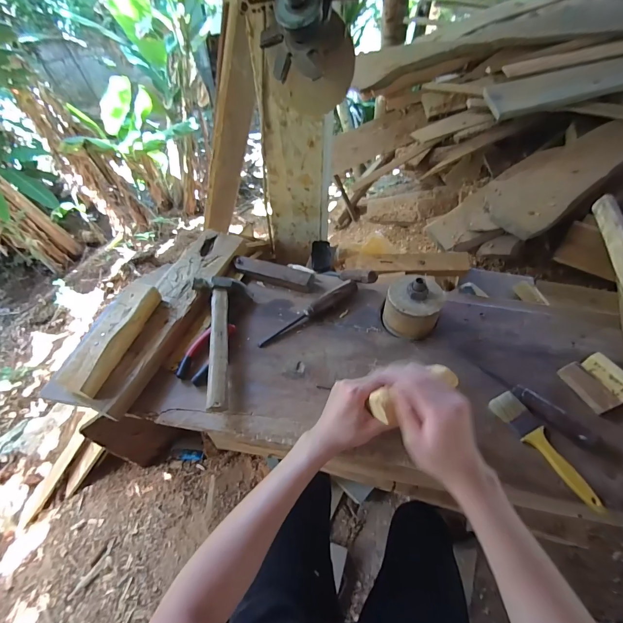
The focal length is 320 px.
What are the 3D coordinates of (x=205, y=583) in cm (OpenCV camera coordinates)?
(-11.9, 30.4, 35.5)

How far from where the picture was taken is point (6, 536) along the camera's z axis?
143.7cm

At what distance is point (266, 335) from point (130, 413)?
0.266 metres

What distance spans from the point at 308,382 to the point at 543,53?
2517 mm

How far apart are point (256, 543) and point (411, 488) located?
28.5 cm

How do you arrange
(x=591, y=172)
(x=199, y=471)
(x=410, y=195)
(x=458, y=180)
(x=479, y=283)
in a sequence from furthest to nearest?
(x=410, y=195)
(x=458, y=180)
(x=591, y=172)
(x=199, y=471)
(x=479, y=283)

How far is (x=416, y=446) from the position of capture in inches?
14.45

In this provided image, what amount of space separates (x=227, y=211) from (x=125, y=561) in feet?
3.926

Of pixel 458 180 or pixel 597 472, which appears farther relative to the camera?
pixel 458 180

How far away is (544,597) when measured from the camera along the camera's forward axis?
0.331 metres

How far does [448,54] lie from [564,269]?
1.511 meters

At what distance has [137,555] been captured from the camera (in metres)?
1.049

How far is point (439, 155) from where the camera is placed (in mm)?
2184

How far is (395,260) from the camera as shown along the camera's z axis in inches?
31.72

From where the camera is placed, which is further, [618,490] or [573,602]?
[618,490]

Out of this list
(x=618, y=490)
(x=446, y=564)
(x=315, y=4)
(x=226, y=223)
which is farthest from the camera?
(x=226, y=223)

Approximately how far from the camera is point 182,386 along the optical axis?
1.872 ft

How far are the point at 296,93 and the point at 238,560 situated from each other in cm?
75.5

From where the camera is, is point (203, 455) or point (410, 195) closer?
point (203, 455)

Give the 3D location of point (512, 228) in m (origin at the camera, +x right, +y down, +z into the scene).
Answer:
(0.974, -0.403, 1.538)

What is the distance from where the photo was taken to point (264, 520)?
396 mm

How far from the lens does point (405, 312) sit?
564 mm

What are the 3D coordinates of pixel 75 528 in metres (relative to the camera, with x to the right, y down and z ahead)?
(-0.877, 0.808, 1.182)
